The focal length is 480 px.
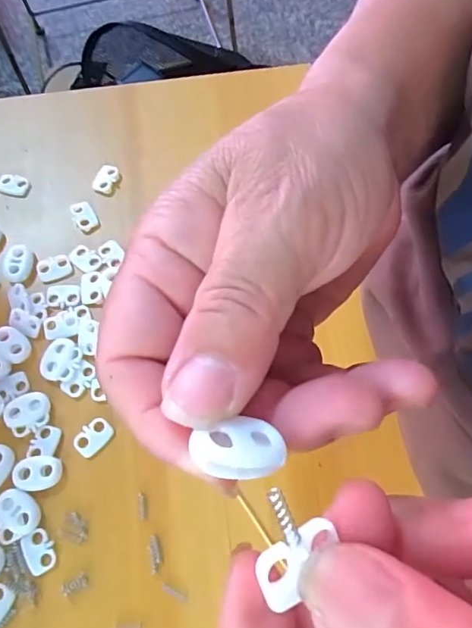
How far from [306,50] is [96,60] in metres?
0.579

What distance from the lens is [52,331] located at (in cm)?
25.0

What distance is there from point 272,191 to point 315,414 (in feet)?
0.179

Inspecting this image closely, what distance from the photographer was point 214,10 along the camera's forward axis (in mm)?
1109

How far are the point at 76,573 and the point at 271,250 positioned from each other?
0.182m

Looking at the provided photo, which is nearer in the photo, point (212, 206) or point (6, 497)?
point (212, 206)

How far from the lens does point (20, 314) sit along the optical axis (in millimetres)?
252

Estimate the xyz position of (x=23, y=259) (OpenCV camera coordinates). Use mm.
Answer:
(-118, -30, 265)

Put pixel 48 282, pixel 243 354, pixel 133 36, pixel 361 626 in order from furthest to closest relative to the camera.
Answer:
pixel 133 36 > pixel 48 282 > pixel 243 354 > pixel 361 626

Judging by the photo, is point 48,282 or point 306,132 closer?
point 306,132

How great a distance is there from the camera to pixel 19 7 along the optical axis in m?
1.101

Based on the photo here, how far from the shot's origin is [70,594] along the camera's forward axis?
20.8cm

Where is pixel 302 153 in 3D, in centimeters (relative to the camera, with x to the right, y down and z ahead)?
(1.7, -4.1, 12.0)

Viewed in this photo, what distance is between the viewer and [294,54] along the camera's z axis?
105.8cm

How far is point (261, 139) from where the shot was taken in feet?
0.406

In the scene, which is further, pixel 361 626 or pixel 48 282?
pixel 48 282

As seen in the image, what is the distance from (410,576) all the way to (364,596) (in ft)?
0.033

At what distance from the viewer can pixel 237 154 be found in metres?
0.123

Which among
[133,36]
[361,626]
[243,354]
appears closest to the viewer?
[361,626]

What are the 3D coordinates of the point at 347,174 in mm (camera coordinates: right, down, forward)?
(28, -35, 120)

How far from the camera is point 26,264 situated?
265 mm

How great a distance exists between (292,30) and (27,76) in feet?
2.003

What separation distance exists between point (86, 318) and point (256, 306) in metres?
0.167
